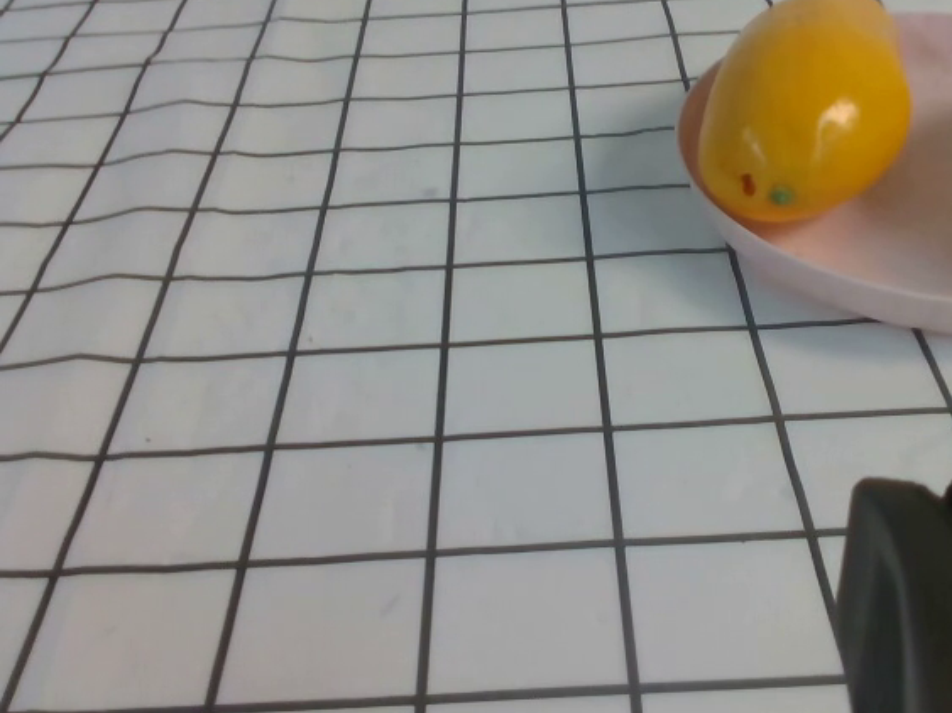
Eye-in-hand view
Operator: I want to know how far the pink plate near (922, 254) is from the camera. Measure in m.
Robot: 0.336 meters
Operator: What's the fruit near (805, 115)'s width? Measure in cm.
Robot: 6.3 centimeters
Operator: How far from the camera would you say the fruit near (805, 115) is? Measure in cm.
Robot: 30.6 centimeters
